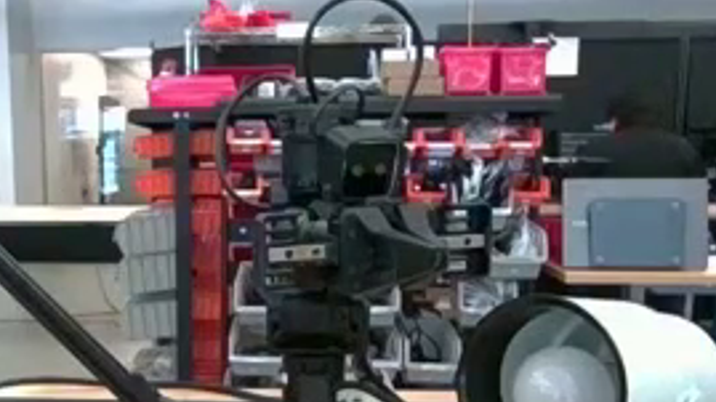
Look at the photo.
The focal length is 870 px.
Is point (243, 392) farther from the camera than point (240, 99), or is it the other way around?
Answer:
point (240, 99)
Can you tell how far point (594, 363) is from the camera (cm)? Roughly is fine. Just the number.
Answer:
53
Depth of point (22, 158) from the viewer (cm)? Roughly is fine. Just the number.
Answer:
475
When you look at this photo, can you tell me which of the two, point (33, 398) or point (677, 208), is positioned farther away from the camera that took it?
Answer:
point (677, 208)
What depth would a depth sensor at the camera report for point (488, 81) (cm)? Roughly is fine. Just the number.
Answer:
236
Work out how far point (594, 363) is from point (33, 398). [cm] Roughly is fine. Just the number.
Answer:
52
